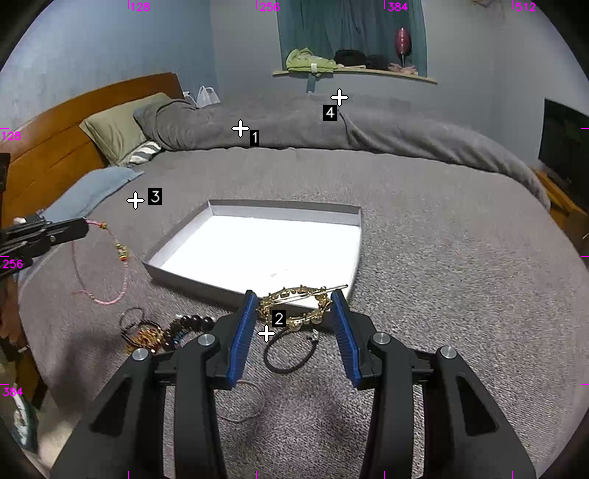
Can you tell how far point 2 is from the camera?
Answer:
8.7 inches
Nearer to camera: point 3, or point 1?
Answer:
point 3
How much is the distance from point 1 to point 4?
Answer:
24.7 inches
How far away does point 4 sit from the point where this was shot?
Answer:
41.1 inches
